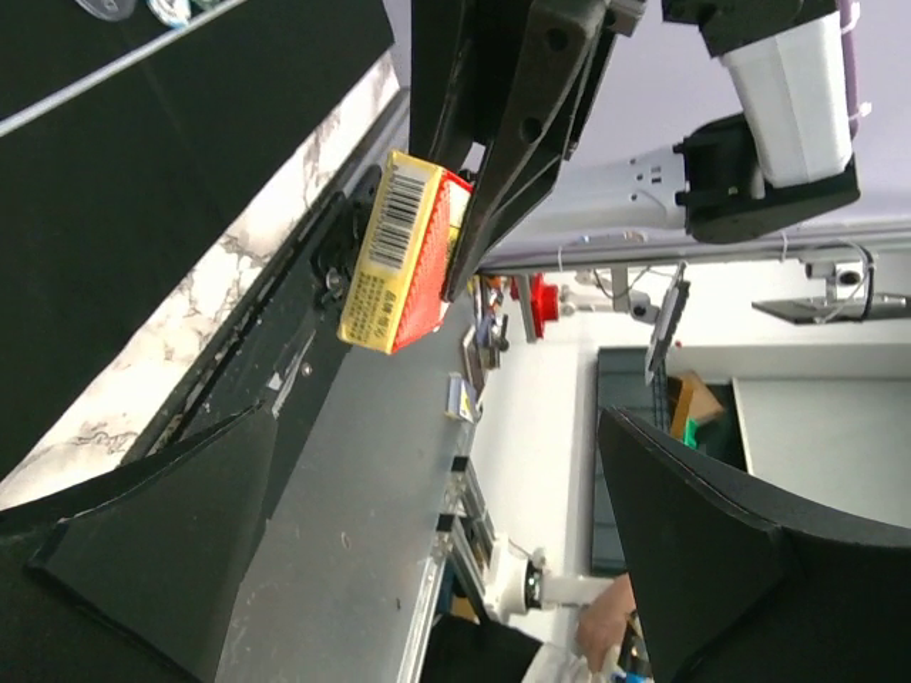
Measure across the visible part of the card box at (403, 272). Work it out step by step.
True size ≈ 6.5 cm
Opposite edges: (381, 351), (435, 163)
Size in pixels = √((435 - 381)² + (351 - 163)²) = 196 px
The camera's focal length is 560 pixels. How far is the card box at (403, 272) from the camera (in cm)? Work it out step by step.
Distance from the camera = focal length × true size / size in pixels = 560 × 6.5 / 196 = 18.6 cm
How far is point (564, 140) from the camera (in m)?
0.231
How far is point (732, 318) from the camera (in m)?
3.040
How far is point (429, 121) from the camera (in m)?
0.215
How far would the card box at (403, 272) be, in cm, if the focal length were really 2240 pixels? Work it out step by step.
Distance from the camera = focal length × true size / size in pixels = 2240 × 6.5 / 196 = 74.3 cm
